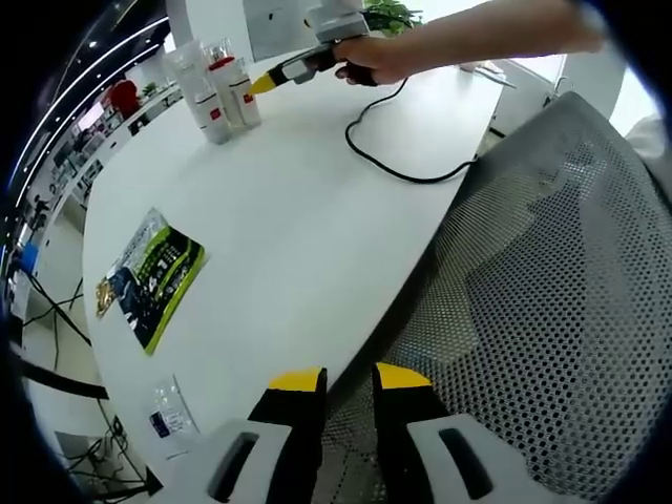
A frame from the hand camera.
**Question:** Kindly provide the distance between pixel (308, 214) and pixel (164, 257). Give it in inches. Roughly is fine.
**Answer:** ~6 inches

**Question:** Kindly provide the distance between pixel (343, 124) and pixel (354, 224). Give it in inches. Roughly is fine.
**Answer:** ~7 inches

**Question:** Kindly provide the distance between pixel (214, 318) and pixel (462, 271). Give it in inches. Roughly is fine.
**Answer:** ~8 inches

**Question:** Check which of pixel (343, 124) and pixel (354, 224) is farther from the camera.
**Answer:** Pixel (343, 124)

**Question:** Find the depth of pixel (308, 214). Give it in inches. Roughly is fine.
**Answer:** ~7 inches

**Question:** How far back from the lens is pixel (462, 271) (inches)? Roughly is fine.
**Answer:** ~6 inches

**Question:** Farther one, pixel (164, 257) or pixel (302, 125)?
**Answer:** Pixel (302, 125)

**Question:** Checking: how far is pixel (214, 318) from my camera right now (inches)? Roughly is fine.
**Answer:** ~6 inches

